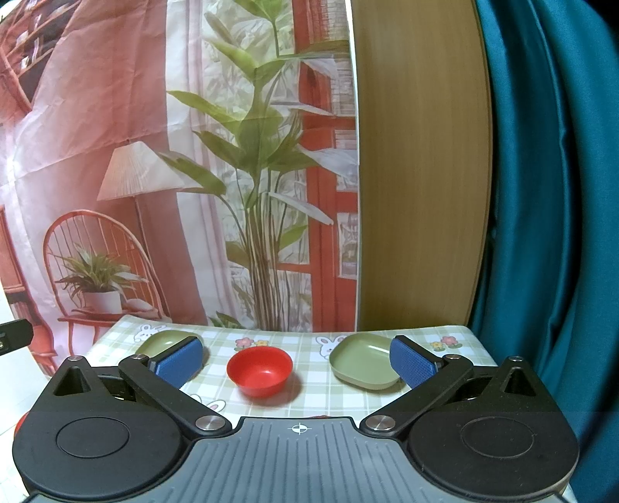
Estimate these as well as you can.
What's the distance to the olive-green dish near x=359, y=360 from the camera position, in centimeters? 55.2 centimeters.
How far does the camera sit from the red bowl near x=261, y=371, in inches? 20.7 inches.
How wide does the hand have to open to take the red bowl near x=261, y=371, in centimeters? 11.5 centimeters.
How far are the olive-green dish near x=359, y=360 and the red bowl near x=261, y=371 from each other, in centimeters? 19.6 centimeters.
